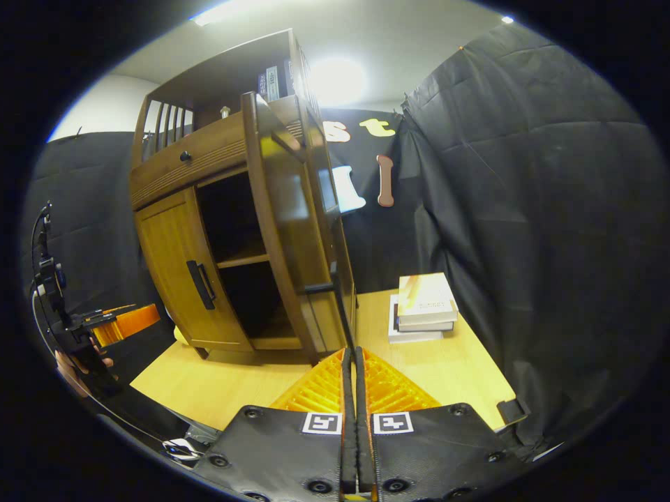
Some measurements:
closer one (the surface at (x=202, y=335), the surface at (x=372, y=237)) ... surface at (x=202, y=335)
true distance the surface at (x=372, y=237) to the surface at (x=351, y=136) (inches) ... 26.9
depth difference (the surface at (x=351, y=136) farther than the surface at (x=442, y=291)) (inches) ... 20.6
